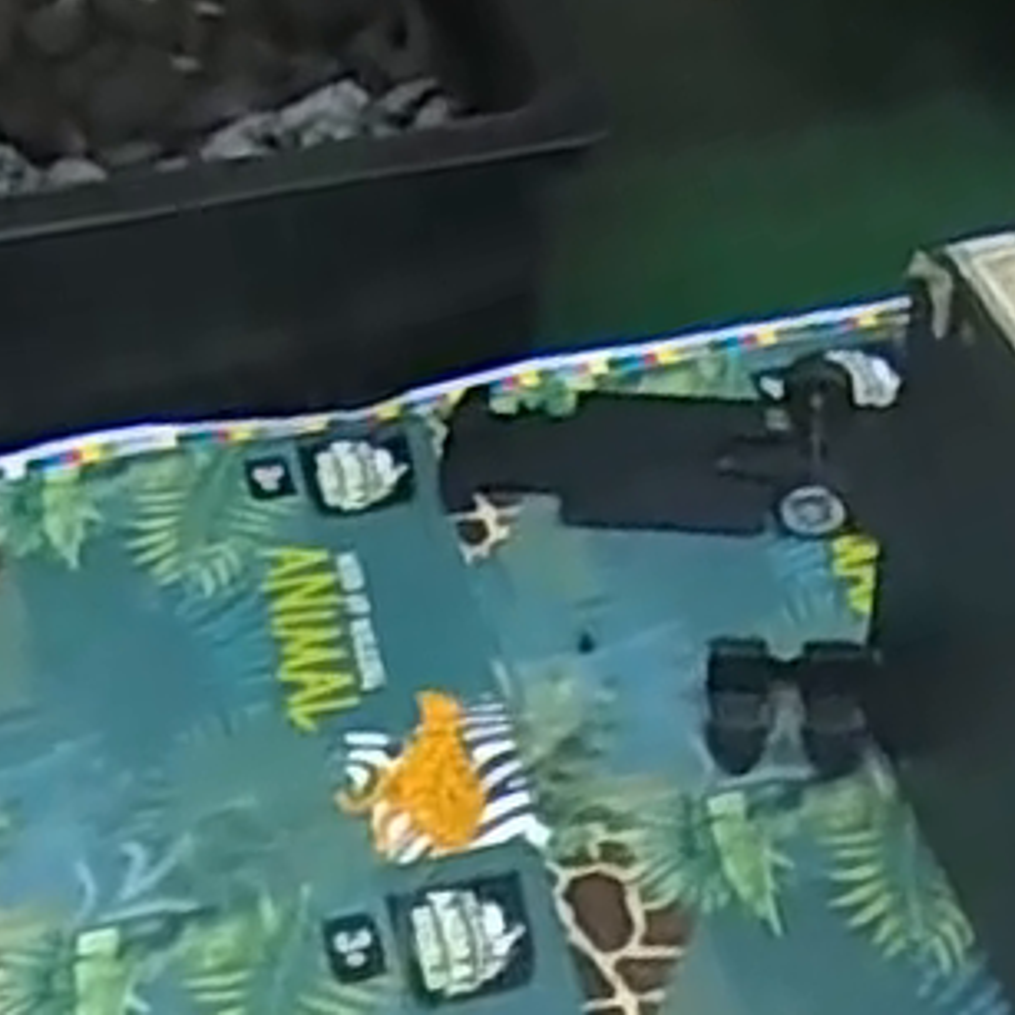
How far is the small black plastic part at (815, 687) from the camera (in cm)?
46.0
